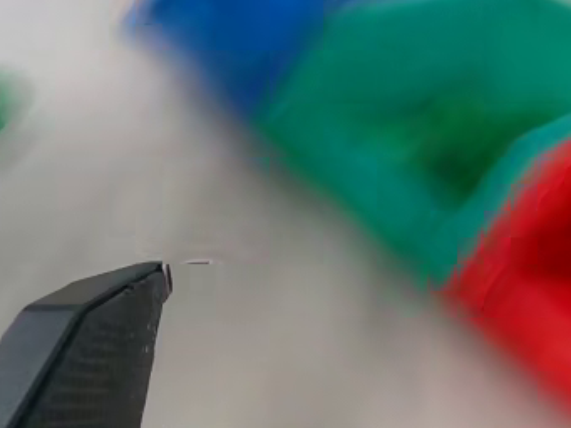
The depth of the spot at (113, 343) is 3.2 in.
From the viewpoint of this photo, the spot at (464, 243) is 9.3 in away.
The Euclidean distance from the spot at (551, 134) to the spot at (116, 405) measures 7.9 in.
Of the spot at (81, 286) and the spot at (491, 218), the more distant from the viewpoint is the spot at (491, 218).
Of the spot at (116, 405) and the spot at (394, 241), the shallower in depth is the spot at (116, 405).
